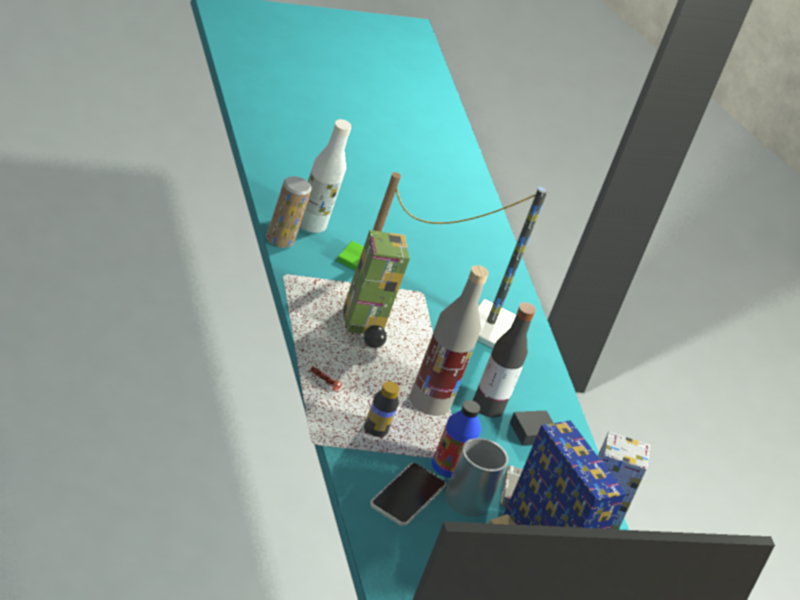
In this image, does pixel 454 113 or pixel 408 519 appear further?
pixel 454 113

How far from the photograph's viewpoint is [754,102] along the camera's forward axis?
741.5 cm

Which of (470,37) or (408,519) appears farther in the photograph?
(470,37)

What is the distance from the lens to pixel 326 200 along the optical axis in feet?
16.16

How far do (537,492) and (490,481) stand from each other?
9.3 cm

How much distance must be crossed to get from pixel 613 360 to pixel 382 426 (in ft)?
6.50

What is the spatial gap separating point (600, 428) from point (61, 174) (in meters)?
1.43

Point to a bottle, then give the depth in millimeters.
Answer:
(456, 438), 4484 millimeters

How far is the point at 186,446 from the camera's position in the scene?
5.78 meters

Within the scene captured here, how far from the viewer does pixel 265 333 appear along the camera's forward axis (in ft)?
20.21

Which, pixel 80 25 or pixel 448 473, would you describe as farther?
pixel 80 25

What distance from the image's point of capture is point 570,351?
621.5 cm

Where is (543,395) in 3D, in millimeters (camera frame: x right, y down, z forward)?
(258, 172, 4785)

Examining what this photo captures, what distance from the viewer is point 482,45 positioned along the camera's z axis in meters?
7.41

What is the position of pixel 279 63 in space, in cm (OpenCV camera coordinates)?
(-24.4, -47.9, 537.9)

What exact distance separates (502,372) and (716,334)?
2.12 meters

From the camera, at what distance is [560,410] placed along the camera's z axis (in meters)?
4.76

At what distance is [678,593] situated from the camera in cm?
412.2
